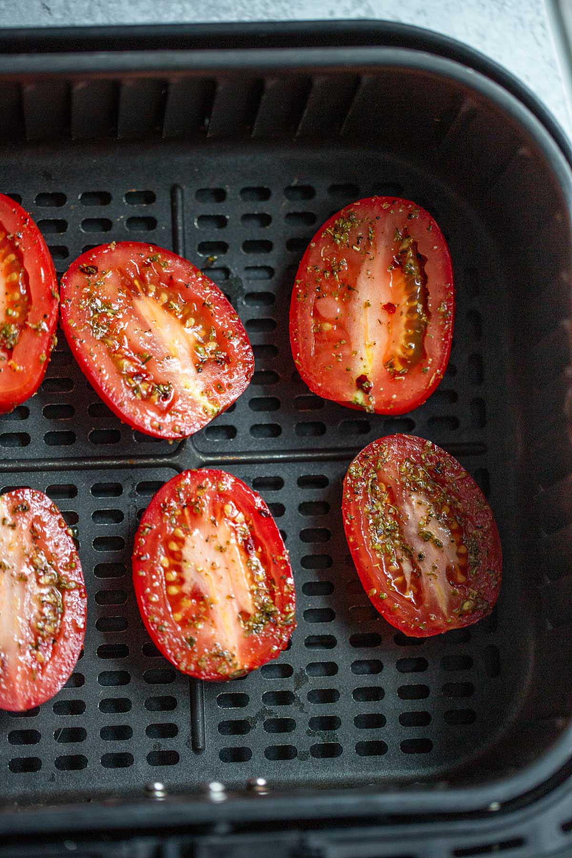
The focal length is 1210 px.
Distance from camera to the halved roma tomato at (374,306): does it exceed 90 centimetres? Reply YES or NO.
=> NO
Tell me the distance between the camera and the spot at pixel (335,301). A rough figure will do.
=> 36 centimetres
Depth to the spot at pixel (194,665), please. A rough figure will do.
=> 35 centimetres
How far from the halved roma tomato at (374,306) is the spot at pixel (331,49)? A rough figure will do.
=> 8 centimetres
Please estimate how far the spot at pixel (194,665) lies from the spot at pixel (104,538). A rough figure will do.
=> 5 centimetres
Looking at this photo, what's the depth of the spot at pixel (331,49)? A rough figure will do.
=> 33 centimetres
